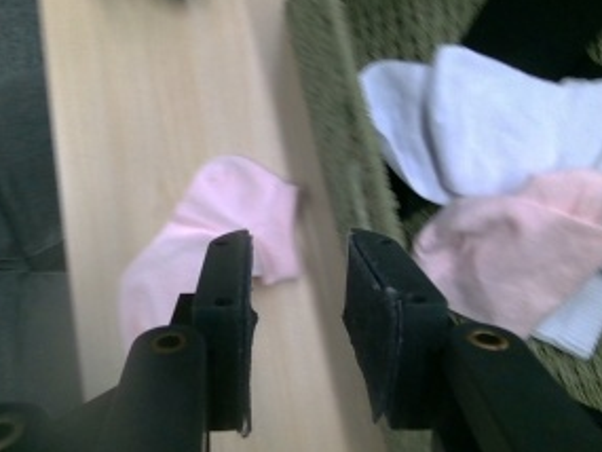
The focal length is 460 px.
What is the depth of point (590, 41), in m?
0.283
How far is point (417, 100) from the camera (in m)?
0.276
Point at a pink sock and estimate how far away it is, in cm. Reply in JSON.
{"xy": [239, 197], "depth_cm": 30.9}
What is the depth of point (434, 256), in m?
0.275
